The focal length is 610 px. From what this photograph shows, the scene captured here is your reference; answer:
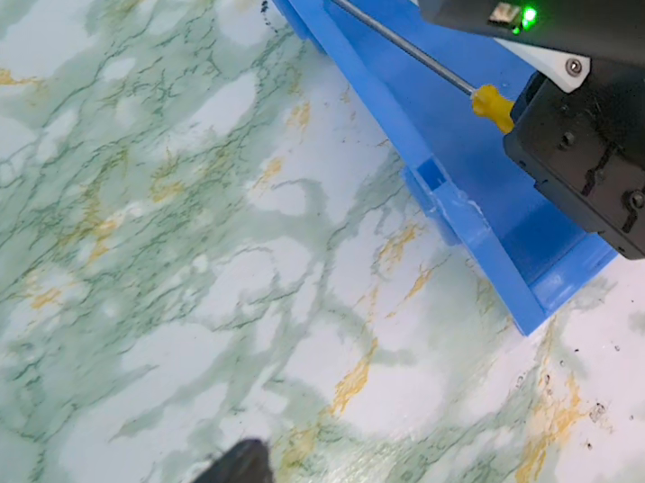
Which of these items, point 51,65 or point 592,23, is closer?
point 592,23

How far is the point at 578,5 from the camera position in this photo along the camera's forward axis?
0.313 feet

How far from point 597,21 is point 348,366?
0.870 ft

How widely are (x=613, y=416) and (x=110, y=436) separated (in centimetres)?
24.6

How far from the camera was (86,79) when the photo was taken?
0.410 m

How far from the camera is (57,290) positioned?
391 millimetres

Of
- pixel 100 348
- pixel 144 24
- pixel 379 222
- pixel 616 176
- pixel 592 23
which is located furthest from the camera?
pixel 144 24

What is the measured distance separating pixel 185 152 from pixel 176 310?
0.263 ft

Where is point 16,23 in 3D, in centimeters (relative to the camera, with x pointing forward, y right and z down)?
(42.7, -16.5, -12.3)

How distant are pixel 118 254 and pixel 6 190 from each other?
70mm

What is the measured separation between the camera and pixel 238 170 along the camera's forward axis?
0.377 m

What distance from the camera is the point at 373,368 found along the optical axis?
340mm

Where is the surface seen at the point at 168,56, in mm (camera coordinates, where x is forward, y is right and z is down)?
(400, -83, -104)

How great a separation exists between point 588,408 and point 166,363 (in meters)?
0.215

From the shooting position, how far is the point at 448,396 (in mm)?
327

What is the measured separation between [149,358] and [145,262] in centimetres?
4.6

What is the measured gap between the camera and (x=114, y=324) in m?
0.380

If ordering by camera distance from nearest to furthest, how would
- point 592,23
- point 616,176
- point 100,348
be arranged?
1. point 592,23
2. point 616,176
3. point 100,348

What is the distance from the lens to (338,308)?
35.0cm

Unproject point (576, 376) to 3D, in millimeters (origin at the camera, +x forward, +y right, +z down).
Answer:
(310, 130, 69)

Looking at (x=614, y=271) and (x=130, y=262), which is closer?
(x=614, y=271)

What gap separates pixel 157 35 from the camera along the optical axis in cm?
40.5
